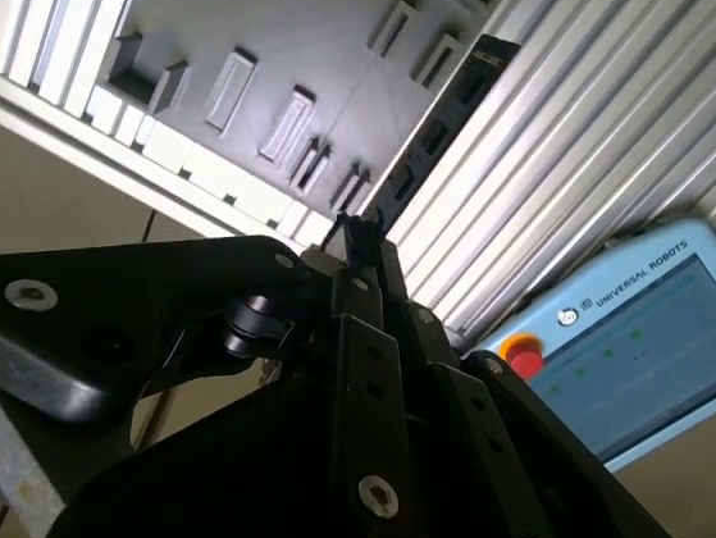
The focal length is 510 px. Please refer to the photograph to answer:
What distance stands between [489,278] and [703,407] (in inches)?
9.71

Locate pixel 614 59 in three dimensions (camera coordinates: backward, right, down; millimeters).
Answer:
(-362, 181, -148)

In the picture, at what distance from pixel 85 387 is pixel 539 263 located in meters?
0.420

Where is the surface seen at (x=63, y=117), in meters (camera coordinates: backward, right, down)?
(-0.371, -0.220, -0.113)

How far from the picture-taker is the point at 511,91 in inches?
14.60

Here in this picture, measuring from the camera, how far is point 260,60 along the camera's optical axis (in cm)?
34.8

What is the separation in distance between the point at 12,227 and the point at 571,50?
45.7 cm

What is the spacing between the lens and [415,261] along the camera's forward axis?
1.430 ft

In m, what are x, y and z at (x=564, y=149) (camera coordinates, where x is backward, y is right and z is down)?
(-0.392, 0.158, -0.092)

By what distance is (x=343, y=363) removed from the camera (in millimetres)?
84

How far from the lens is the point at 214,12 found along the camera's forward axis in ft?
1.096

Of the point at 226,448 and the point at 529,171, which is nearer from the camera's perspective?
the point at 226,448

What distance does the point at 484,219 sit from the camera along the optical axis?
0.418 m

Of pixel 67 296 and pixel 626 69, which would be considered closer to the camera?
pixel 67 296

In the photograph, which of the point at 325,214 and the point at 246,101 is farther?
the point at 325,214

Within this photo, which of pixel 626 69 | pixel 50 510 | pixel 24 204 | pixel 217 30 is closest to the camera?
pixel 50 510

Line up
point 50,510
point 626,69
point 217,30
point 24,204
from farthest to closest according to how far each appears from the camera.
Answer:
point 24,204 → point 626,69 → point 217,30 → point 50,510

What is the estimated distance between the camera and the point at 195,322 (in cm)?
9.3

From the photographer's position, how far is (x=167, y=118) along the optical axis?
0.364 meters

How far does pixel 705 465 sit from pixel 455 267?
5.965 ft

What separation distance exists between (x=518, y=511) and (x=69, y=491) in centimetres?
5.7

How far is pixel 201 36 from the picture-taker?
1.116 feet

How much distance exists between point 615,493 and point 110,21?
0.392 metres
